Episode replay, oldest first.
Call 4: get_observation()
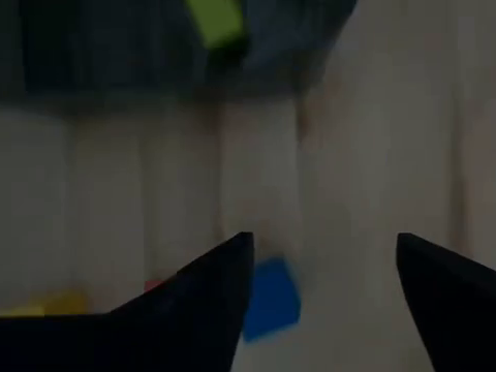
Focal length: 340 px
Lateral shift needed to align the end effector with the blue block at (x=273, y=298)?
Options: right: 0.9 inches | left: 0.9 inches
left: 0.9 inches
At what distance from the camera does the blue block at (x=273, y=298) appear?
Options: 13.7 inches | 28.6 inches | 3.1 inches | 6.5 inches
6.5 inches
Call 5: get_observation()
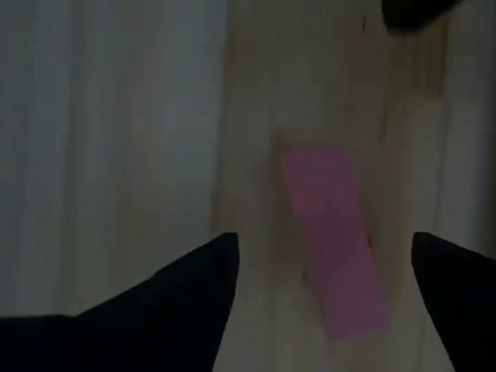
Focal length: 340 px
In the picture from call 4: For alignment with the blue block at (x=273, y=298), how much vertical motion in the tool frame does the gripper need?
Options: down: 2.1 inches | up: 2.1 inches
down: 2.1 inches
